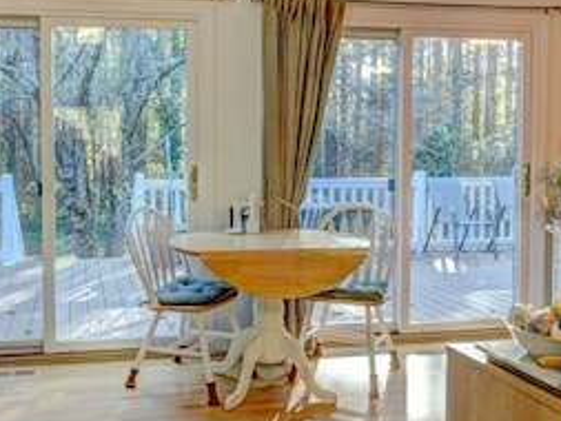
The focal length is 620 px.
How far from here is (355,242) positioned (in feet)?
10.2

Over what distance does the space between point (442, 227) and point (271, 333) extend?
1.61 meters

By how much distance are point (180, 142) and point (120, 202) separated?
497 millimetres

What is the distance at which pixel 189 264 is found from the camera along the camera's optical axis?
144 inches

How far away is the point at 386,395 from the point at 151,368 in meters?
1.22

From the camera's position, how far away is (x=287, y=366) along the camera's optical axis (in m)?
3.36

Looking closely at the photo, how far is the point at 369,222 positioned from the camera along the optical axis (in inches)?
154

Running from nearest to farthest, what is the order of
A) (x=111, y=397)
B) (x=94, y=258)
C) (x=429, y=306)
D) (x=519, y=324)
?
(x=519, y=324) → (x=111, y=397) → (x=94, y=258) → (x=429, y=306)

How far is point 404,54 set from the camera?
12.8 ft

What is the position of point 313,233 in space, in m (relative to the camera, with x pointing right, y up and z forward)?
(0.15, -0.12, 3.41)

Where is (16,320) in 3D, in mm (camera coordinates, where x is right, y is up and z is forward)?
(-1585, -654, 3582)

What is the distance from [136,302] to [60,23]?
5.52 feet

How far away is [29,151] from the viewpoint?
3370 mm

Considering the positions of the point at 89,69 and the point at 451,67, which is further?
the point at 451,67

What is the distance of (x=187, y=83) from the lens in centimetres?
353

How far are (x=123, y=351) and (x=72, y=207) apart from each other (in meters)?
0.88

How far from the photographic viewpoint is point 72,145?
3.43 m

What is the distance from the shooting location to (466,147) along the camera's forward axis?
4.17 meters

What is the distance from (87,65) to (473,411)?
274 centimetres

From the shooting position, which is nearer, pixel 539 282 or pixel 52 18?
pixel 52 18

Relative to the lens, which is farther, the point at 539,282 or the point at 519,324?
the point at 539,282

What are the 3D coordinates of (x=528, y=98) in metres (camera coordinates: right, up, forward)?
(1.53, 0.72, 4.18)

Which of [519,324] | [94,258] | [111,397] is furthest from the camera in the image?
[94,258]
